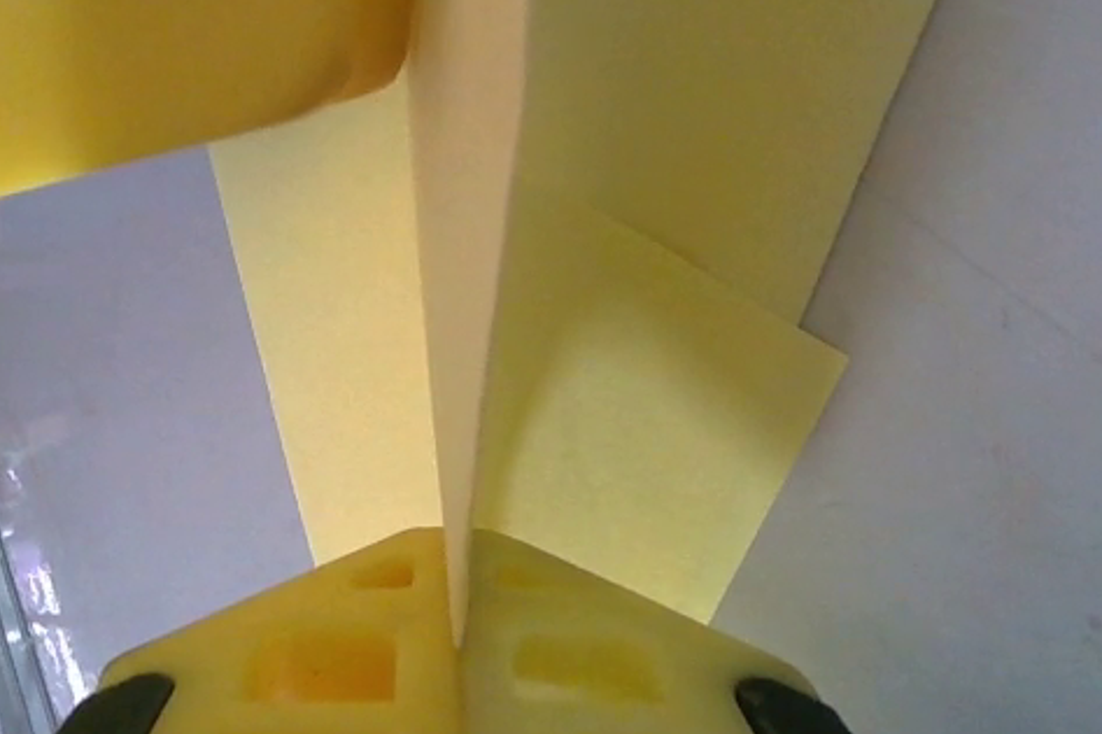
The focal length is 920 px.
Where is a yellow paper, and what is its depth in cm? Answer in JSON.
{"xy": [651, 411], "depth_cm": 9.0}
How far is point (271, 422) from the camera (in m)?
0.157
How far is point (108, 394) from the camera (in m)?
0.220
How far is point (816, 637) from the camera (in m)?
0.081
